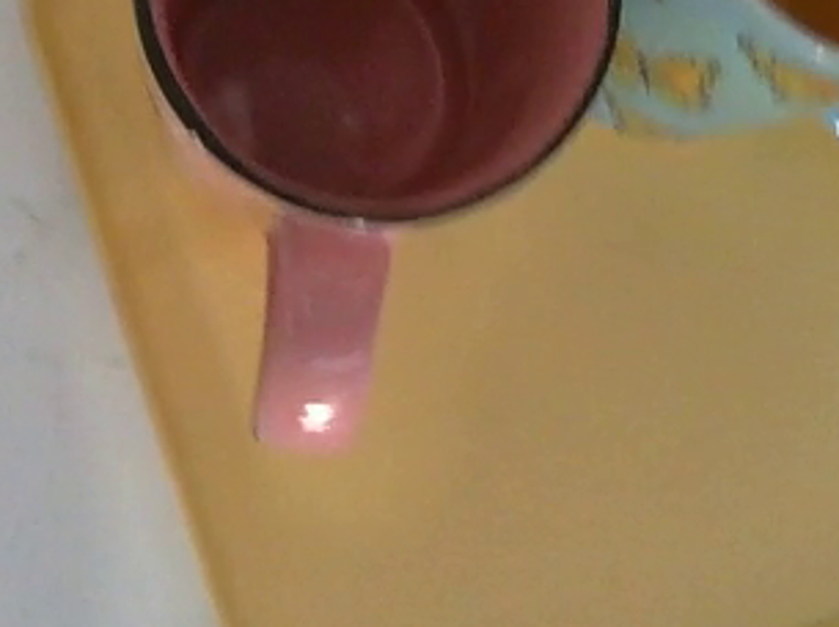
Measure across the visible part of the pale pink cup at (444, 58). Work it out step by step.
Physical size ≈ 8.1 cm
Opposite edges: (185, 135), (618, 8)
Size in the image = √((618 - 185)² + (135 - 8)²) = 451 px
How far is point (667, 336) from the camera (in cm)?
30.8
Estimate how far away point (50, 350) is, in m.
0.287
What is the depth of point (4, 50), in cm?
29.4
